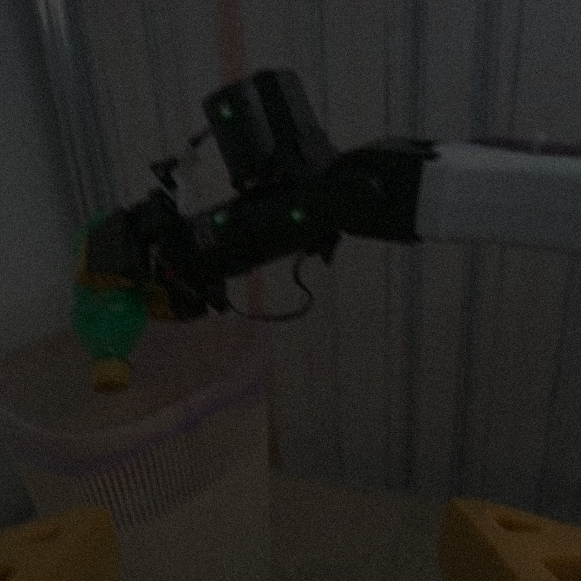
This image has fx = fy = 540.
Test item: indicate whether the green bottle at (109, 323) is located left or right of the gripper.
Going by the photo, left.
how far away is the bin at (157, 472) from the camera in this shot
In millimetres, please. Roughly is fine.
Approximately 449 millimeters.
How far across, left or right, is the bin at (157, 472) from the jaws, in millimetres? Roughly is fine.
96 millimeters to the left, more or less.
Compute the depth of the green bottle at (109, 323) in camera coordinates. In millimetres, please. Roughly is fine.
Roughly 424 millimeters from the viewpoint.
